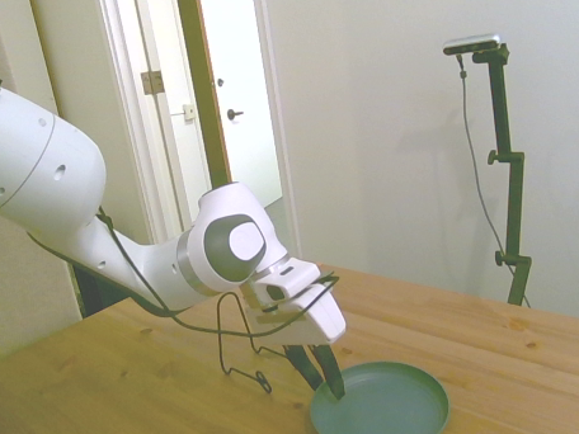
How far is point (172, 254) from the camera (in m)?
0.631
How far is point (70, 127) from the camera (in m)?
0.485
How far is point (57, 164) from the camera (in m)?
0.457
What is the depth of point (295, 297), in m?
0.663
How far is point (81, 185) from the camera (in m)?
0.477
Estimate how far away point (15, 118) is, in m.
0.439
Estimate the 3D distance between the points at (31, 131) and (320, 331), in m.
0.416
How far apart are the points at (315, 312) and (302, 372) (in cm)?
16.1
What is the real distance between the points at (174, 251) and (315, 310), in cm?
19.6
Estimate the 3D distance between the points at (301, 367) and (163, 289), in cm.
25.4
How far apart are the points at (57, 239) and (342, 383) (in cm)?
43.3
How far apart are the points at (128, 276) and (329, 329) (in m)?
0.265
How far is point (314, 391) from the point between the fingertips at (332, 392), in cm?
3.0
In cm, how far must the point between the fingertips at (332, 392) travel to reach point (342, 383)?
3.8
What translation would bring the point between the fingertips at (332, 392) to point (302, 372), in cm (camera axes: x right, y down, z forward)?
-4.4, -2.5, 1.4
